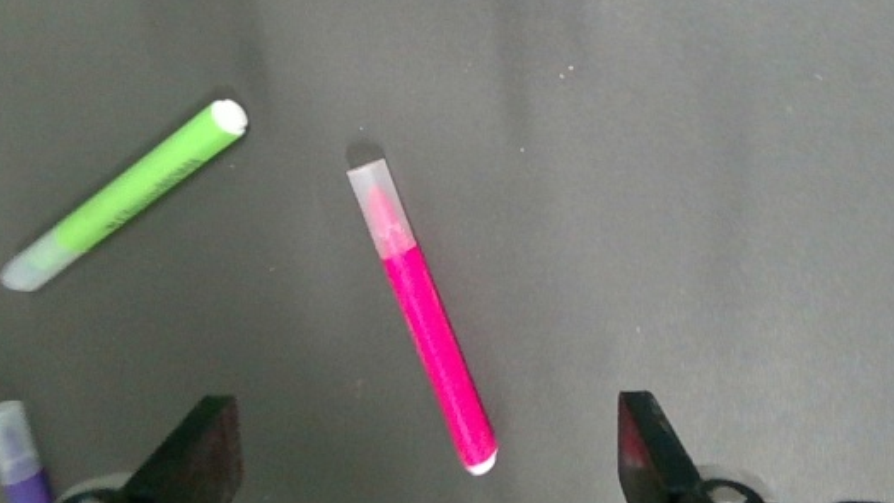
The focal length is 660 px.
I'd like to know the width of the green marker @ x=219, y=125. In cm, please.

Around 1.6 cm.

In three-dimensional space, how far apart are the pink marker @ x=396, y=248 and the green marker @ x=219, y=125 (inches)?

Around 3.2 in.

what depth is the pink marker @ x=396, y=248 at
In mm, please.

Around 253 mm.

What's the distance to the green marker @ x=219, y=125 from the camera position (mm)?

Around 245 mm.

